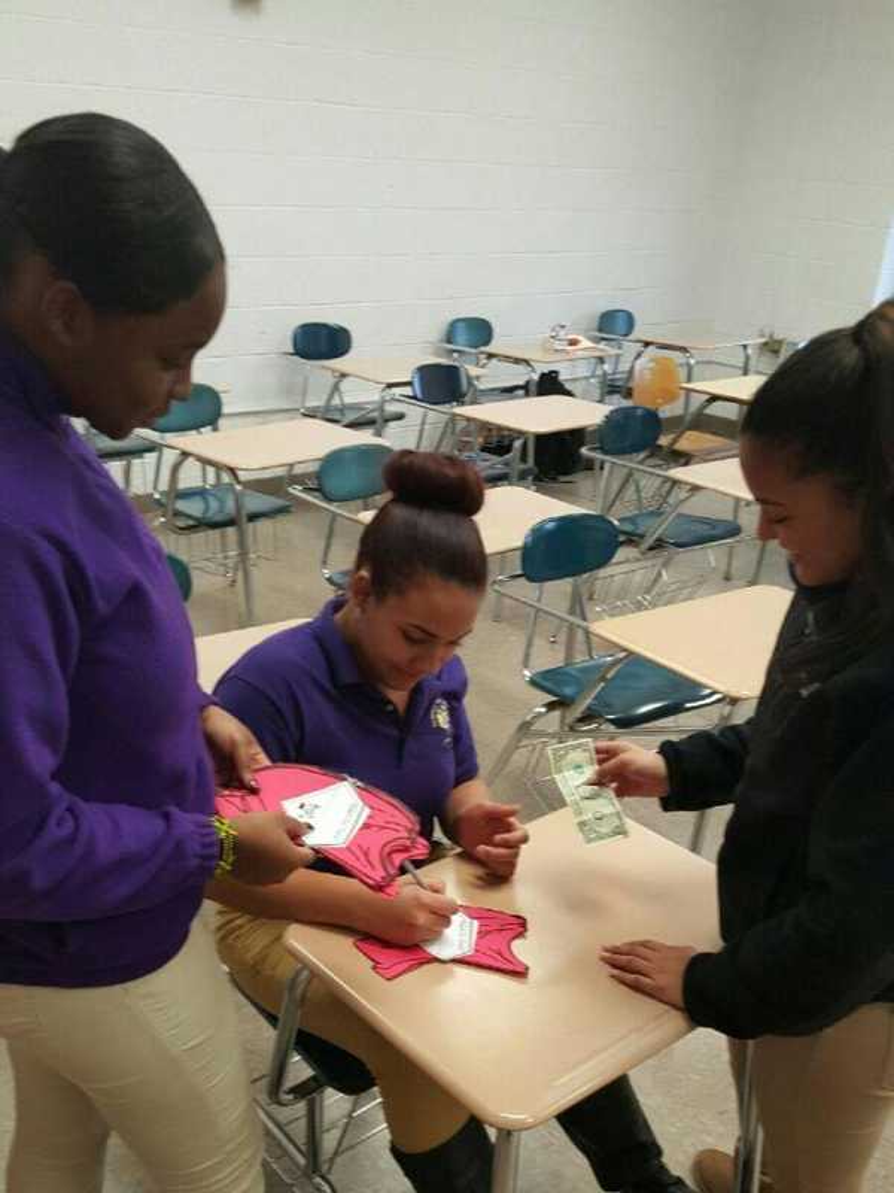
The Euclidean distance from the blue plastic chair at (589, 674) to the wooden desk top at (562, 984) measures 1.31 metres.
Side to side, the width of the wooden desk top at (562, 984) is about 0.44 metres.
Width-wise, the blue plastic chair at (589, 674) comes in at 0.46 metres.
